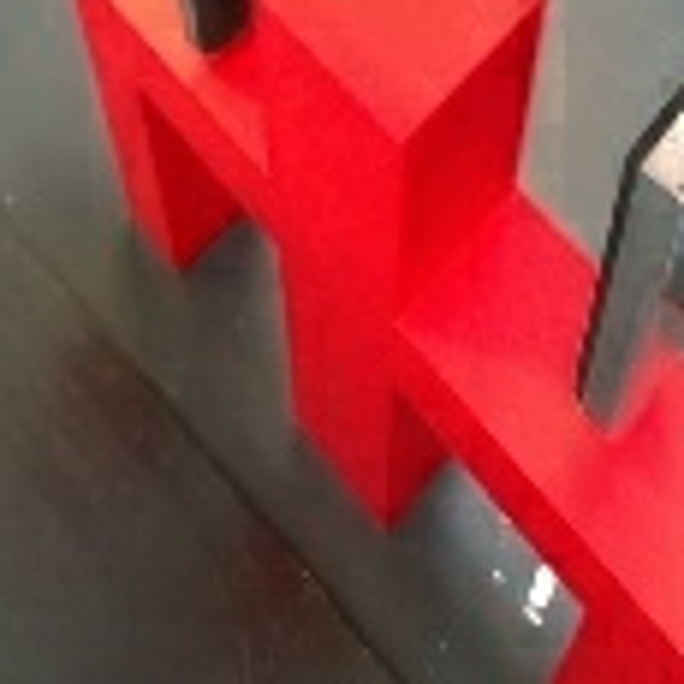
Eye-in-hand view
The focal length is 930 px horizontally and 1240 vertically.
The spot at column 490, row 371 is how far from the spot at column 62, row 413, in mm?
98 millimeters
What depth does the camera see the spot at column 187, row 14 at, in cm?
16.9 centimeters
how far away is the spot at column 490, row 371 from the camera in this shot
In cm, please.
14.5 centimeters
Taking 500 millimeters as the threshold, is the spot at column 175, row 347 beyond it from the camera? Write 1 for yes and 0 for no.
0
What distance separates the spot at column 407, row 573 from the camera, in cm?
20.5 centimeters
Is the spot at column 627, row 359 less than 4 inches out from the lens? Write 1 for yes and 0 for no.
0
